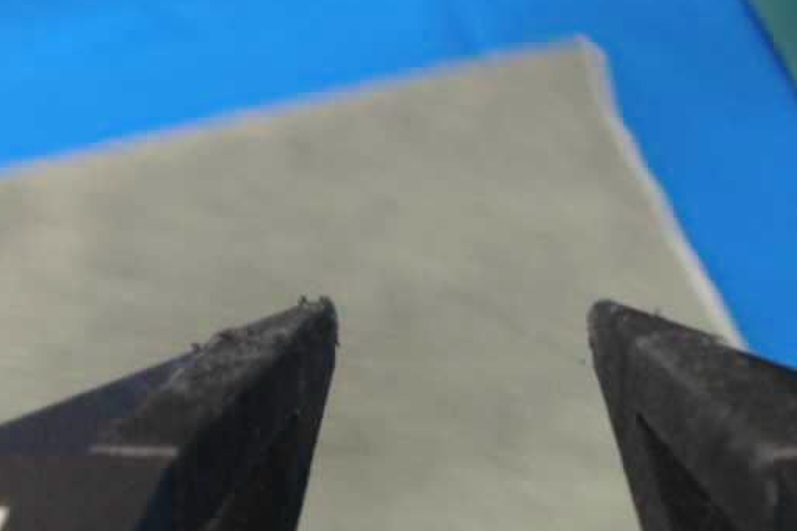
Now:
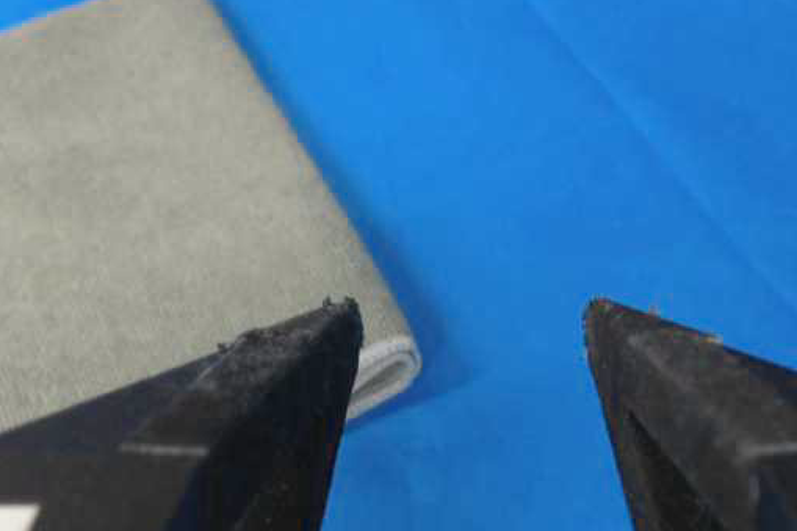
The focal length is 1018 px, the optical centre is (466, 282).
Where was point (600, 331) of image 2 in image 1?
on the gripper
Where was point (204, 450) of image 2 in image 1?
on the gripper
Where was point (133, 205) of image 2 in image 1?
hidden
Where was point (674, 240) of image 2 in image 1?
out of view
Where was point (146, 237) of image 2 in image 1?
hidden
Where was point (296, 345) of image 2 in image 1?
on the gripper
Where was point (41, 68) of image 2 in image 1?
out of view
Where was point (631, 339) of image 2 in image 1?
on the gripper
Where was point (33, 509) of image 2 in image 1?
on the gripper
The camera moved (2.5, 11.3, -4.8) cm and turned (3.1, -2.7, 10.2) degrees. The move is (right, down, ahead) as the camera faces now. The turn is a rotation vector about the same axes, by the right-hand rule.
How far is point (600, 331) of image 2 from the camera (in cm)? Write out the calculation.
In image 1: it moves with the camera, so can't triangulate
Depth ≈ 14.8 cm
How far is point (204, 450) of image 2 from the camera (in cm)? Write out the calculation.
In image 1: it moves with the camera, so can't triangulate
Depth ≈ 9.0 cm
